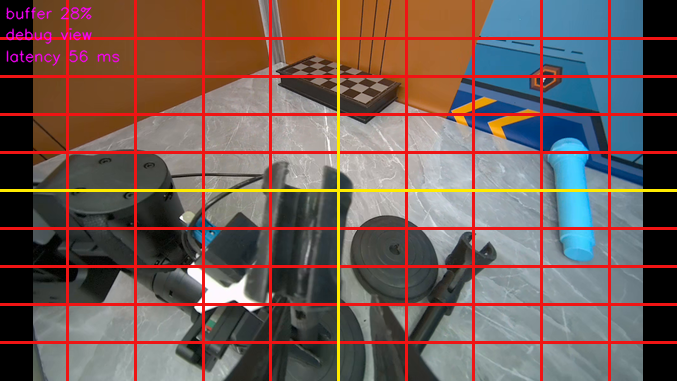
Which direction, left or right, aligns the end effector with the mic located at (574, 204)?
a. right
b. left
a. right
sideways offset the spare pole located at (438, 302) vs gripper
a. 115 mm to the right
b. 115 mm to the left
a. 115 mm to the right
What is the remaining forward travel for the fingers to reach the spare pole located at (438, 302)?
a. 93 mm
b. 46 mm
a. 93 mm
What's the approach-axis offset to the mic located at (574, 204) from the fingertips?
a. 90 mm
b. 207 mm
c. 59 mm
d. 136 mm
b. 207 mm
